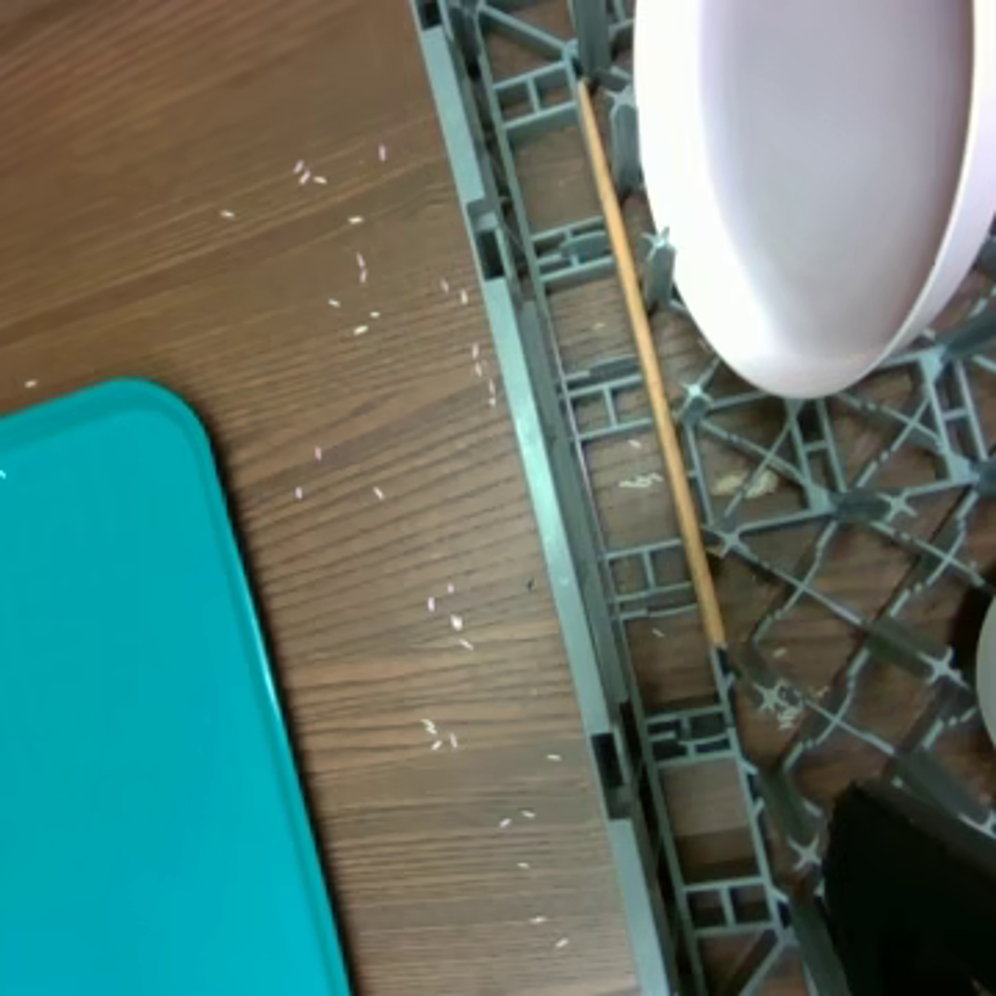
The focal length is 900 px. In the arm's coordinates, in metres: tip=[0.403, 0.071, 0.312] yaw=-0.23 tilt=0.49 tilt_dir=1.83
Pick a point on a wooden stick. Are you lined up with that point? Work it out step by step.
Wooden stick: at (590, 125)
Spot straight below the gripper: (556, 601)
Offset right in the picture ≈ 0.007 m
Offset up in the picture ≈ 0.192 m
Picture right, in the arm's axes = (cos(yaw), sin(yaw)) = (cos(-0.23), sin(-0.23)) = (0.974, -0.228)
Picture up, in the arm's axes = (-sin(yaw), cos(yaw)) = (0.228, 0.974)
Move = offset right · picture right + offset up · picture up = 0.007 · (0.974, -0.228) + 0.192 · (0.228, 0.974) = (0.051, 0.185) m
New position = tip + move = (0.403, 0.071) + (0.051, 0.185) = (0.454, 0.256) m
Length of the move = √(0.051² + 0.185²) = 0.192 m
Lined up (within 0.02 m)? 0.192 ≥ 0.02, so no
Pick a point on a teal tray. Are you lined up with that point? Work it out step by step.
Teal tray: at (12, 634)
Spot straight below the gripper: (556, 601)
Offset right in the picture ≈ -0.296 m
Offset up in the picture ≈ -0.040 m
Picture right, in the arm's axes = (cos(yaw), sin(yaw)) = (cos(-0.23), sin(-0.23)) = (0.974, -0.228)
Picture up, in the arm's axes = (-sin(yaw), cos(yaw)) = (0.228, 0.974)
Move = offset right · picture right + offset up · picture up = -0.296 · (0.974, -0.228) + (-0.040) · (0.228, 0.974) = (-0.297, 0.029) m
New position = tip + move = (0.403, 0.071) + (-0.297, 0.029) = (0.106, 0.100) m
Length of the move = √((-0.297)² + 0.029²) = 0.298 m
Lined up (within 0.02 m)? 0.298 ≥ 0.02, so no
